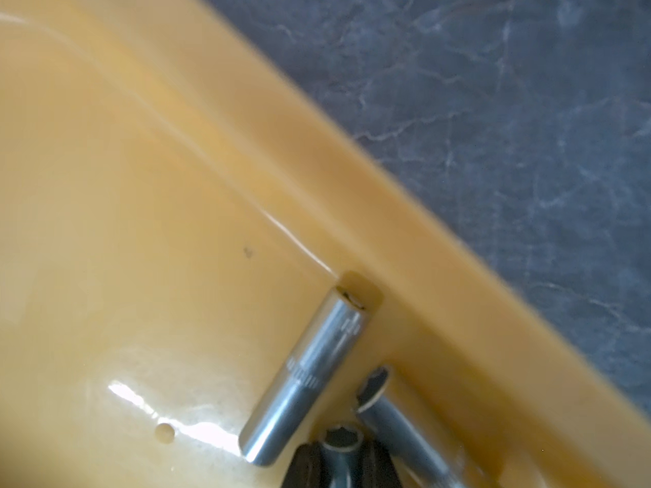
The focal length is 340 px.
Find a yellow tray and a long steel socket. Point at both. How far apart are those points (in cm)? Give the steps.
Yellow tray: pixel (119, 210), depth ≈ 8.9 cm
Long steel socket: pixel (395, 413), depth ≈ 8.3 cm
Offset across the image ≈ 8.5 cm
Depth offset = 8.9 - 8.3 = 0.6 cm
Straight-line distance = sqrt(offset across the image^2 + depth offset^2) = sqrt(8.5^2 + 0.6^2) = 8.5 cm
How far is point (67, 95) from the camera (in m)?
0.087
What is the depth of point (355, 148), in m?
0.090
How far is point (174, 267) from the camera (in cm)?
9.1
